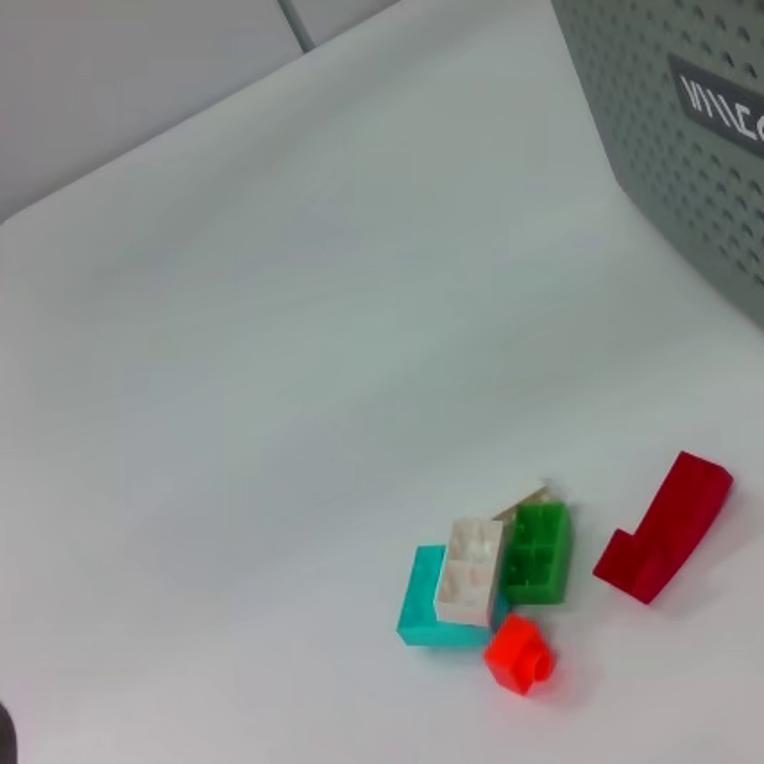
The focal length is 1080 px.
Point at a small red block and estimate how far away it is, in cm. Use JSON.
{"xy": [517, 657], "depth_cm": 30.5}
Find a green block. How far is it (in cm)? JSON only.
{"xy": [543, 526], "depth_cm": 33.9}
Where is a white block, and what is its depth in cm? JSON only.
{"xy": [467, 584], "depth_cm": 32.2}
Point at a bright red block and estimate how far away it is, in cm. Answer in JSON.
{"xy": [637, 562], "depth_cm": 31.5}
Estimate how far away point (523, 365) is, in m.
0.41
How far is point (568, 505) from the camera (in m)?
0.35
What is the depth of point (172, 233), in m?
0.61
